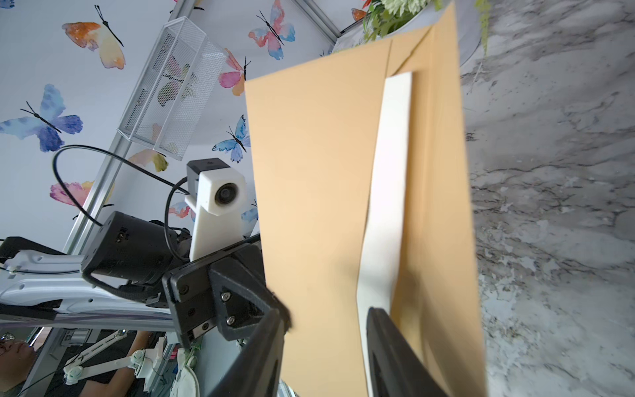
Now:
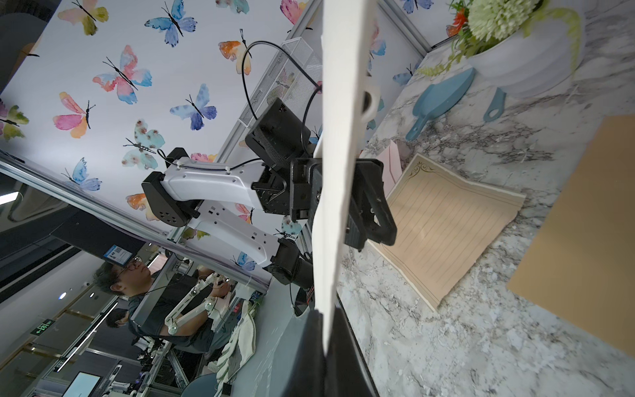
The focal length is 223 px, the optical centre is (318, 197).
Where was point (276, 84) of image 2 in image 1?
[167, 79]
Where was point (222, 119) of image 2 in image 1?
[96, 132]
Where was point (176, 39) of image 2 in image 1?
out of view
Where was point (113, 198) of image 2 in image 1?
out of view
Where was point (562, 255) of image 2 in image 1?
[503, 241]
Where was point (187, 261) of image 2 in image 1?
[81, 328]
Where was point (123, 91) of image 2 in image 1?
out of view
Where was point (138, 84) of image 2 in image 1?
out of view
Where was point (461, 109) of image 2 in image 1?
hidden
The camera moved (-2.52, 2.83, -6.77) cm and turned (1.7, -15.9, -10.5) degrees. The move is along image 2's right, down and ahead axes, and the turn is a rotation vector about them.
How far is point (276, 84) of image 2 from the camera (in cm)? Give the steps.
In image 1: (167, 79)
Lens distortion: small, but non-square pixels can throw off triangulation
Estimated depth ≈ 74.6 cm
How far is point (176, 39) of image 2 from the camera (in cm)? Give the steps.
In image 1: out of view, so can't triangulate
Estimated depth ≈ 67.9 cm
